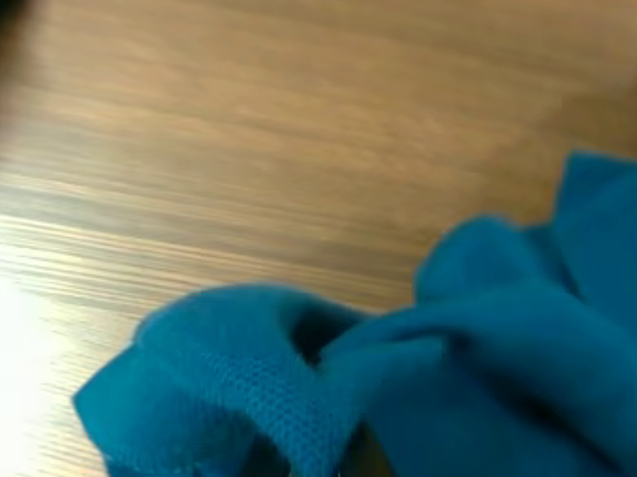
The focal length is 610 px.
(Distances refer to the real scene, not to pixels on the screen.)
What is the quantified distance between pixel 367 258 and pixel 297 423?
21.5cm

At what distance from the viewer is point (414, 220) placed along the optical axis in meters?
0.302

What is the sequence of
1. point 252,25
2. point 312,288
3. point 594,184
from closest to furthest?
point 312,288 < point 594,184 < point 252,25

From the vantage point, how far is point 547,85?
33.8 centimetres

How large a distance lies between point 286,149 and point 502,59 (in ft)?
0.451

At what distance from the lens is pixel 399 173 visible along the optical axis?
1.018ft

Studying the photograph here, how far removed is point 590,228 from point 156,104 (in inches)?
8.92

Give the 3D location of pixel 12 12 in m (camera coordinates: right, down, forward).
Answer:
(-0.165, -0.122, 0.321)

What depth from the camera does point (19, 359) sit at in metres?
0.262

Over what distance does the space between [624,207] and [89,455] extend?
0.271 metres

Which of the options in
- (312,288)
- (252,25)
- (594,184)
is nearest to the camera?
(312,288)

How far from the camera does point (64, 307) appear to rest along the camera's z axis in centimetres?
27.2

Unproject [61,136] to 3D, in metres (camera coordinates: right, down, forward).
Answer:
(-0.128, -0.051, 0.301)

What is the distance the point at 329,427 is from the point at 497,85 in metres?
0.296

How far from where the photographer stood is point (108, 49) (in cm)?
32.1

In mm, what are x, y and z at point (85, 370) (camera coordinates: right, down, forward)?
(-100, 56, 263)

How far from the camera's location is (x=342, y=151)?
1.023ft

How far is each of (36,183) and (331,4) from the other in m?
0.187

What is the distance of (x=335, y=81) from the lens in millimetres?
326

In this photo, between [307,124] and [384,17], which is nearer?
[307,124]

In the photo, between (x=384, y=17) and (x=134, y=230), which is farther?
(x=384, y=17)

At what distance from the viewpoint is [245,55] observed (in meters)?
0.327

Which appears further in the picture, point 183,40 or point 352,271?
point 183,40
